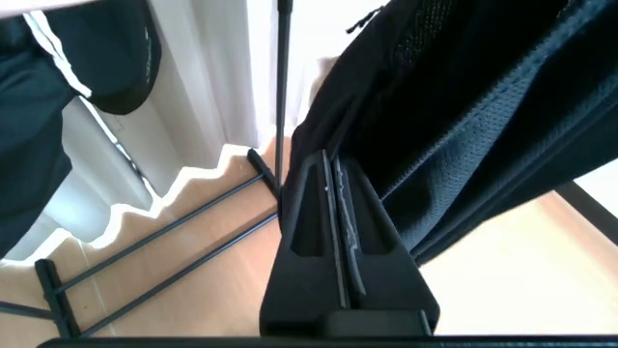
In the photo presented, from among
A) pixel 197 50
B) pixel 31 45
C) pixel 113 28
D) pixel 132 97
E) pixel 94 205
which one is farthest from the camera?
pixel 94 205

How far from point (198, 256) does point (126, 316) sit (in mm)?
259

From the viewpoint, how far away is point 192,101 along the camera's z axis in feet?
2.765

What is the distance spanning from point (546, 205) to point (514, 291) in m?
0.413

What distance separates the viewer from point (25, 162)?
0.384 metres

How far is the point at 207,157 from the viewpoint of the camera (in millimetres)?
1083

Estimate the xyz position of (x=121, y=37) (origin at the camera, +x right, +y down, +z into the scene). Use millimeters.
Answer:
(-292, -214, 493)

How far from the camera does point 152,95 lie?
31.72 inches

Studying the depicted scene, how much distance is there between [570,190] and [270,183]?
1.193 m

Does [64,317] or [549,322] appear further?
[549,322]

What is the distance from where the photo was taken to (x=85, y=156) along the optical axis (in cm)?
78.3

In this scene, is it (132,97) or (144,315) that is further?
(144,315)

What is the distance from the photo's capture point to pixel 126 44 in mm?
506

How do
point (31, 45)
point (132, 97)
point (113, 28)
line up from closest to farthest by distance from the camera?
point (31, 45) → point (113, 28) → point (132, 97)

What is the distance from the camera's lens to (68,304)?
0.928m

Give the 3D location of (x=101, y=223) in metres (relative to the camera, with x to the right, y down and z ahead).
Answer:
(-0.663, 0.164, 1.012)

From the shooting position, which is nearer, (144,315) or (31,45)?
(31,45)

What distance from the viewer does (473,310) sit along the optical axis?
1041 millimetres

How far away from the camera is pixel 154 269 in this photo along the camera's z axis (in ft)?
3.302

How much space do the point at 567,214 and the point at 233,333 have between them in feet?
4.387

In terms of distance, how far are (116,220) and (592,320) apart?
5.422 ft

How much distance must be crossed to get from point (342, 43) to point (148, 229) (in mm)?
917

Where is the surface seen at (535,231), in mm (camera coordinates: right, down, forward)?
(878, 225, 1202)
